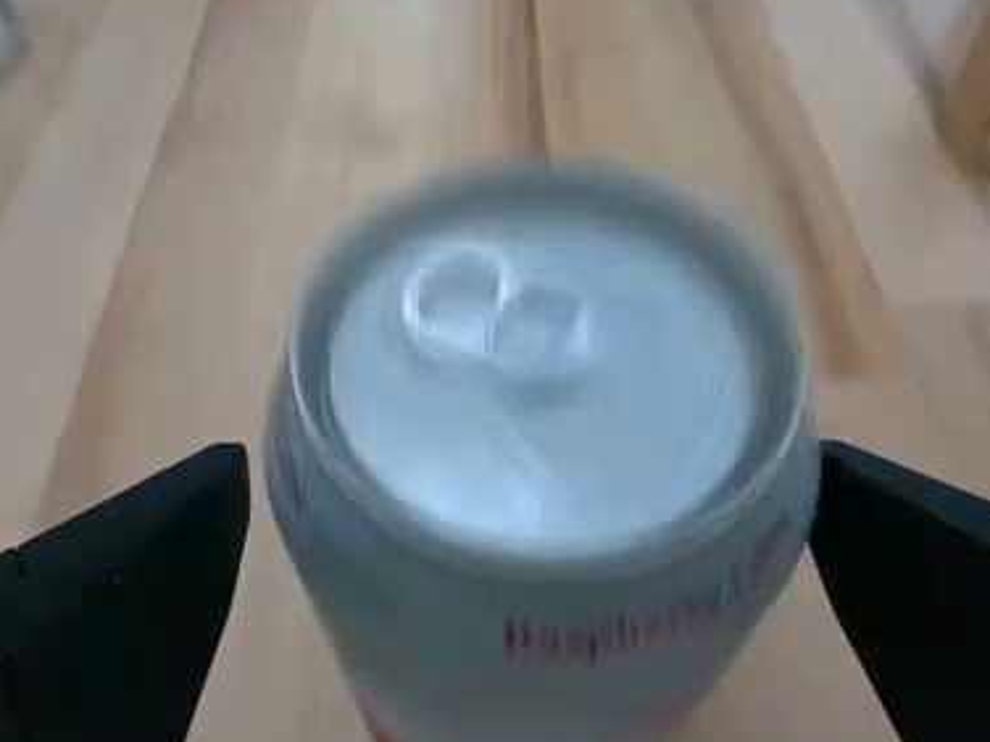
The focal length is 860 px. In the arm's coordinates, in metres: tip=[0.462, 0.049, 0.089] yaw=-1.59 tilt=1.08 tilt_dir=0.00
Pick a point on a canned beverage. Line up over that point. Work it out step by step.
Canned beverage: at (546, 448)
Going straight down, the gripper lands at: (533, 472)
Offset right in the image ≈ -0.001 m
Offset up in the image ≈ -0.013 m, ignoring height (the point only appears above the landing spot because of the viewpoint)
Image right, in the arm's axes = (cos(yaw), sin(yaw)) = (cos(-1.59), sin(-1.59)) = (-0.019, -1.000)
Image up, in the arm's axes = (-sin(yaw), cos(yaw)) = (1.000, -0.019)
Move = offset right * image right + offset up * image up = -0.001 * (-0.019, -1.000) + (-0.013) * (1.000, -0.019) = (-0.013, 0.001) m
Goal = tip + move = (0.462, 0.049) + (-0.013, 0.001) = (0.449, 0.050) m
Length of the move = sqrt((-0.013)^2 + 0.001^2) = 0.013 m
Lined up already (within 0.02 m)? 0.013 < 0.02, so yes
